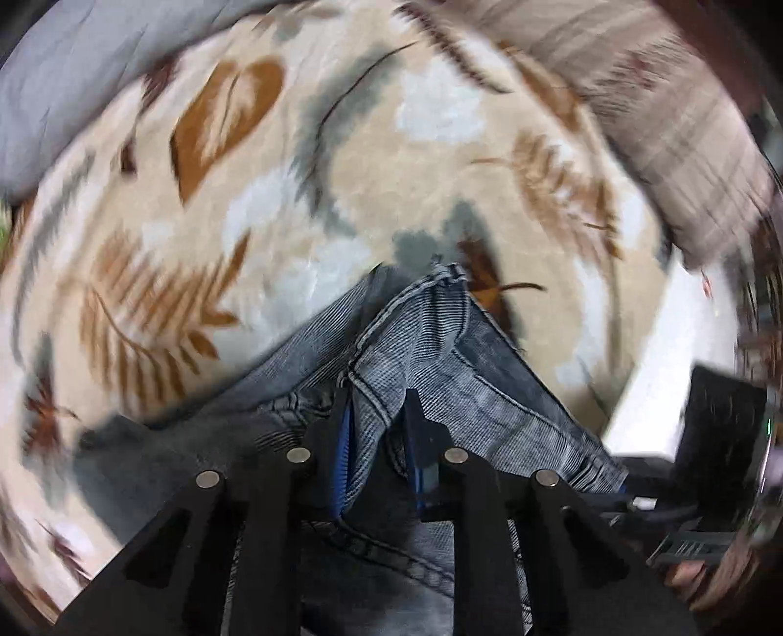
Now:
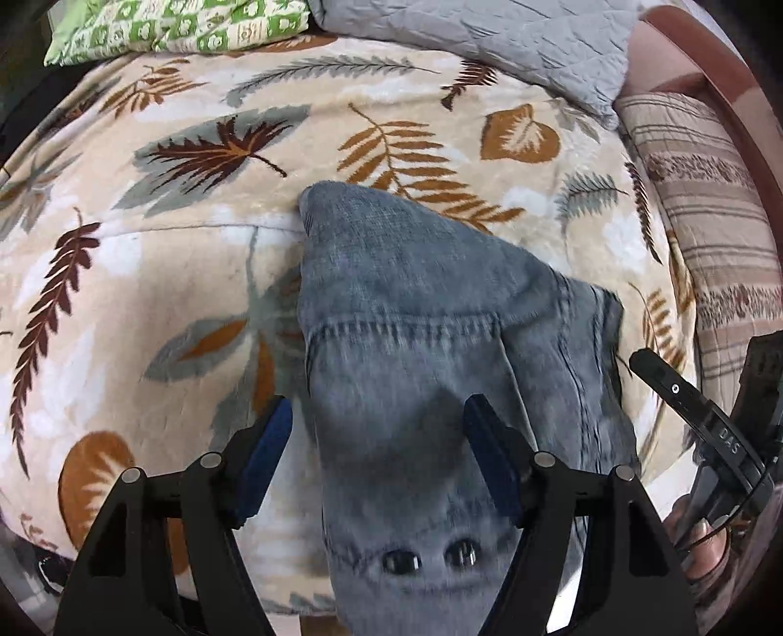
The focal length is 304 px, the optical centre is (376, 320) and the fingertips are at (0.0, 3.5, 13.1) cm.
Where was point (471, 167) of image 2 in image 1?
[177, 231]
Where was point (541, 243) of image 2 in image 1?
[287, 269]
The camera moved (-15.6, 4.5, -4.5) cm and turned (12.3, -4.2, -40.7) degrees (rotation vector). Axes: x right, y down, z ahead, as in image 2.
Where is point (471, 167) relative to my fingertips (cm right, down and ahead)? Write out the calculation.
Match in image 1: (177, 231)
Lens distortion: too large to triangulate
Depth by eye ≈ 24.6 cm
Right of the camera ≈ 8.8 cm
Down from the camera ≈ -14.3 cm
From the fingertips = (right, down, depth) - fingertips = (8.8, -14.3, 24.6) - (0.0, 3.5, 13.1) = (8.8, -17.8, 11.5) cm
Between the fingers? no
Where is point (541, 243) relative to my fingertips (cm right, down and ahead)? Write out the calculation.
Match in image 1: (287, 269)
Lens distortion: too large to triangulate
Depth by eye ≈ 22.2 cm
Right of the camera ≈ 13.9 cm
Down from the camera ≈ -6.5 cm
From the fingertips = (right, down, depth) - fingertips = (13.9, -6.5, 22.2) - (0.0, 3.5, 13.1) = (13.9, -10.0, 9.1) cm
Between the fingers? no
